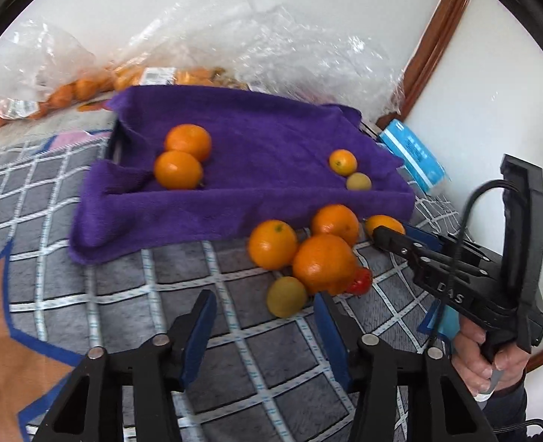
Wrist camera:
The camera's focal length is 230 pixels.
Between the small yellow-green fruit located at (287, 297) and the purple towel located at (254, 152), the one closer to the camera is the small yellow-green fruit.
The small red fruit located at (361, 280) lies at roughly 15.7 cm from the camera.
Looking at the grey checked blanket located at (231, 343) and the spot at pixel (248, 252), the camera sits closer to the grey checked blanket located at (231, 343).
